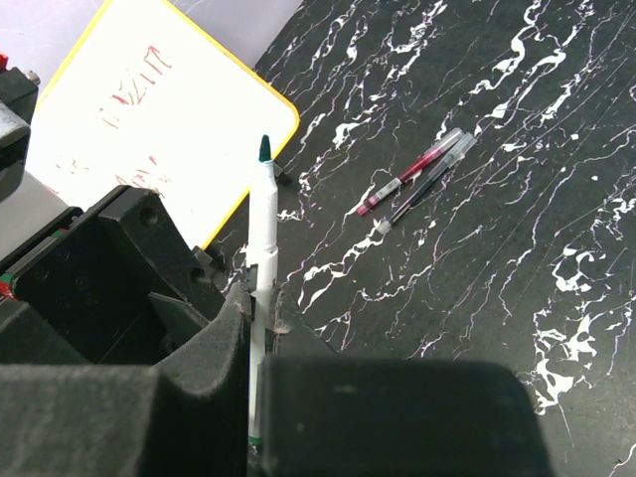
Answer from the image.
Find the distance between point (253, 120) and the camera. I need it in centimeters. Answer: 55.5
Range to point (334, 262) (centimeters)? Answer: 49.7
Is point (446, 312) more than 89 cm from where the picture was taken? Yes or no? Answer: no
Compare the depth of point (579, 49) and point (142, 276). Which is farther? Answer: point (579, 49)
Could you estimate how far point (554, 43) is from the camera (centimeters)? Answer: 47.6
